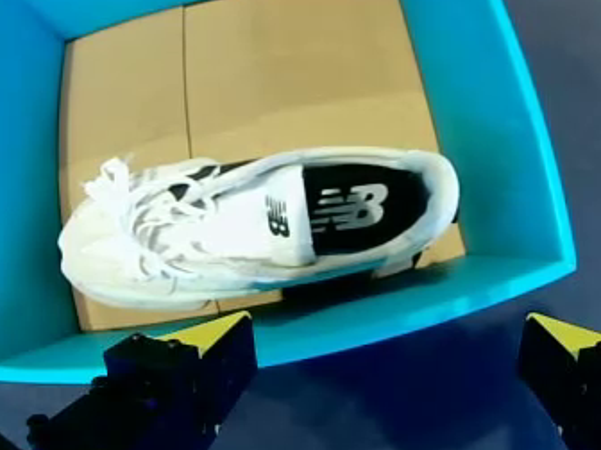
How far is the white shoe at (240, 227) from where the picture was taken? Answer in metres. 0.205 metres
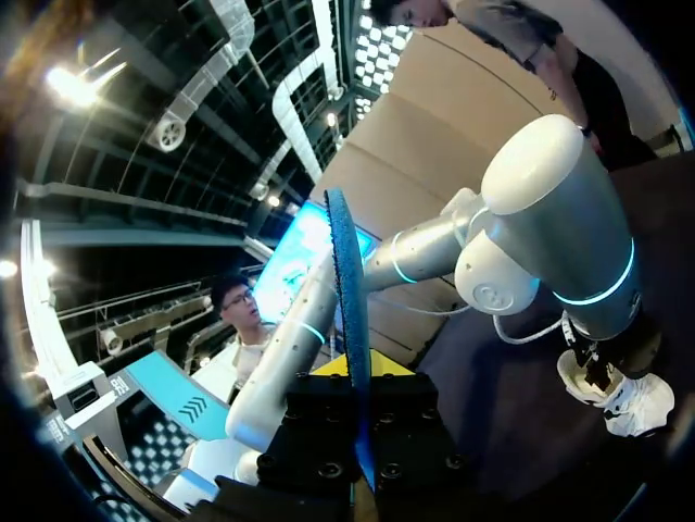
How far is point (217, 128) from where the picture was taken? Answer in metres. 3.404 metres
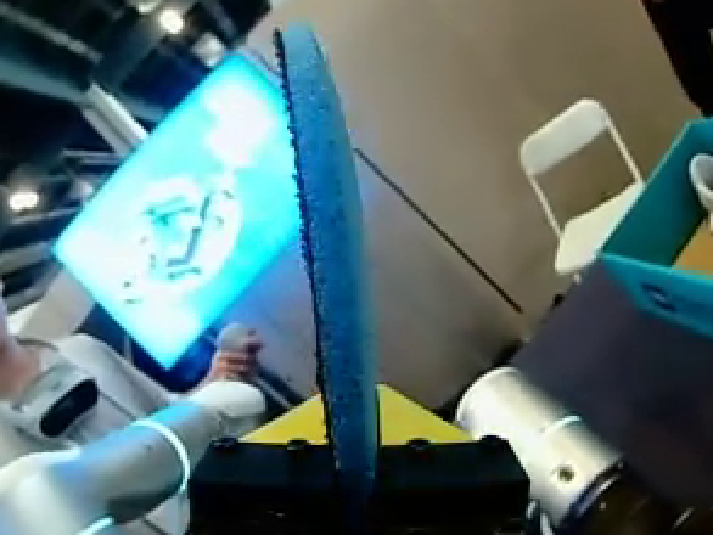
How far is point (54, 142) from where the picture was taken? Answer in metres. 5.247 metres
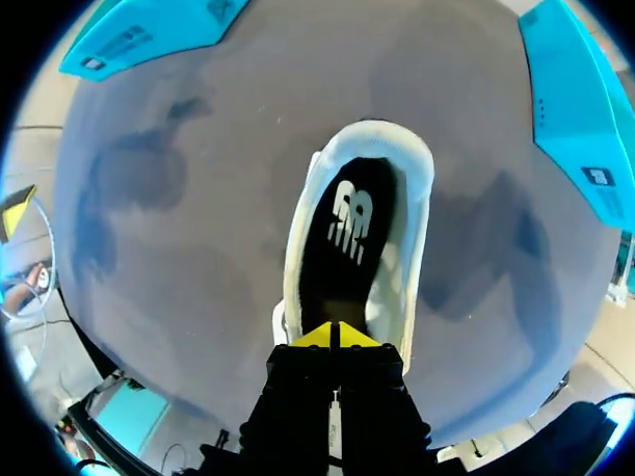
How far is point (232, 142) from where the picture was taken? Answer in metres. 0.187 metres
